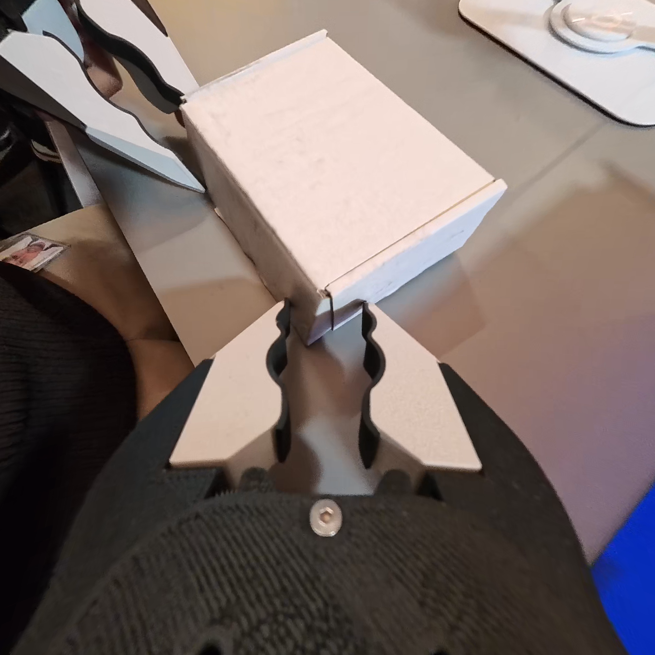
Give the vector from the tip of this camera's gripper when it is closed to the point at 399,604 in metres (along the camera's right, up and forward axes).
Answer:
(0.011, -0.055, -0.112)

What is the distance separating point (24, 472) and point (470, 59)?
0.47 m

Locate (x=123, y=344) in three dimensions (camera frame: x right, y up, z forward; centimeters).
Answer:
(-18.0, -1.5, 24.3)

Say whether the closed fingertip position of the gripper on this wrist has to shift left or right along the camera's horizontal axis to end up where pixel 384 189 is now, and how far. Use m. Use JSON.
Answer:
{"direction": "right", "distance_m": 0.028}

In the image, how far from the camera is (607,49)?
249mm

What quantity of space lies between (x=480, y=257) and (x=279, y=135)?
0.15m

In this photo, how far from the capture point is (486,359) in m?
0.16

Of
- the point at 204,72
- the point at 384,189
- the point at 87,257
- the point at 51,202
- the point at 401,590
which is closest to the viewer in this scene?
the point at 401,590

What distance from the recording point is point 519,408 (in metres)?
0.15

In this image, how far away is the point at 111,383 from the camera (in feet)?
0.70

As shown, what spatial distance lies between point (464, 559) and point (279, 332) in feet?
0.27

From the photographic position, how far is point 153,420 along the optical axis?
7.2cm

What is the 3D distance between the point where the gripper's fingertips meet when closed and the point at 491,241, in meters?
0.13

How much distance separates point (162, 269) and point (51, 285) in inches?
5.73

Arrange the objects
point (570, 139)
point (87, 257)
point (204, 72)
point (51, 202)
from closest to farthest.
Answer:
point (570, 139) → point (204, 72) → point (87, 257) → point (51, 202)

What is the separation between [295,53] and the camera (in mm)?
170

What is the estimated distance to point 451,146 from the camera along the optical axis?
0.481 feet

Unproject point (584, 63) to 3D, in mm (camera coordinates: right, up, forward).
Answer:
(233, 238, 248)

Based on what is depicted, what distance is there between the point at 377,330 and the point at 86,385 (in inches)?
8.65

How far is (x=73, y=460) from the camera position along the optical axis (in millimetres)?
180

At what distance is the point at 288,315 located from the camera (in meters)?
0.12

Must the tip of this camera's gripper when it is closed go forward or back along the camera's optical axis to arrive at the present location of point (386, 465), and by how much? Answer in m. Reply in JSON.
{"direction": "back", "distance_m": 0.080}

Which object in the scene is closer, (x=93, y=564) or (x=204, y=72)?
(x=93, y=564)

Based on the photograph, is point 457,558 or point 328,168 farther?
point 328,168

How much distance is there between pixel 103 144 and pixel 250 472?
214 mm

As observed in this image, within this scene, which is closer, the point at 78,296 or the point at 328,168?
the point at 328,168

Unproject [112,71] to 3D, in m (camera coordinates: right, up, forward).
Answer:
(-0.148, 0.176, 0.189)
